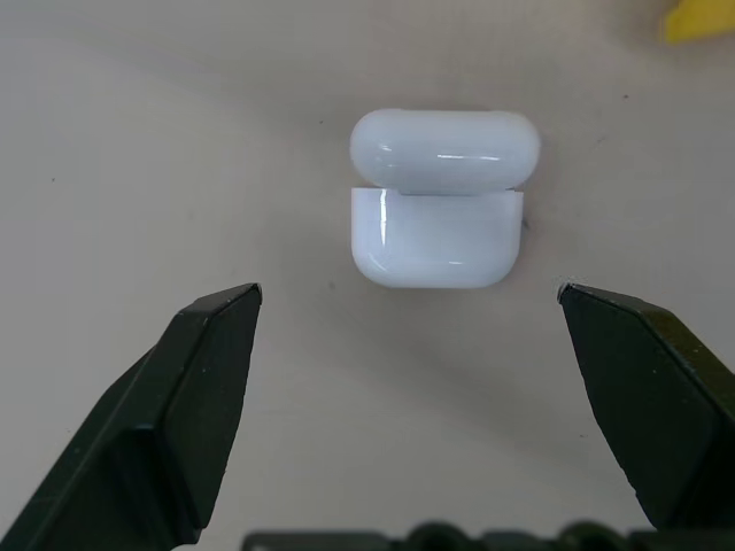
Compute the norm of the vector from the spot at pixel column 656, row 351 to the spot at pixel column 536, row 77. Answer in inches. approximately 4 inches
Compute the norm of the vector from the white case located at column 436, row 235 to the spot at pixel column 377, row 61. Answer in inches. approximately 2 inches
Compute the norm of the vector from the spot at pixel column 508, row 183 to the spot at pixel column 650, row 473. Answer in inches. approximately 3 inches
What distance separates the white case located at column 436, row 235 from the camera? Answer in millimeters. approximately 129 millimeters
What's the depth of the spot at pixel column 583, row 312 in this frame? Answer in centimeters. approximately 9 centimeters
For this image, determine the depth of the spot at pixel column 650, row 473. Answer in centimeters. approximately 7 centimeters
